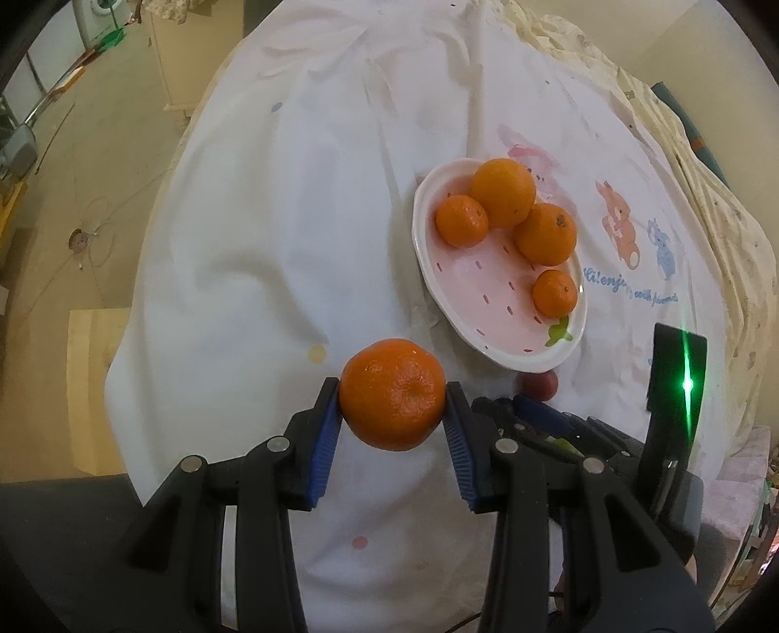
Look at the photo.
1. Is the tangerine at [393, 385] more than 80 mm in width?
No.
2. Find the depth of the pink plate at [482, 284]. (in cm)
24.4 cm.
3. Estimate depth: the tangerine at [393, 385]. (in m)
0.100 m.
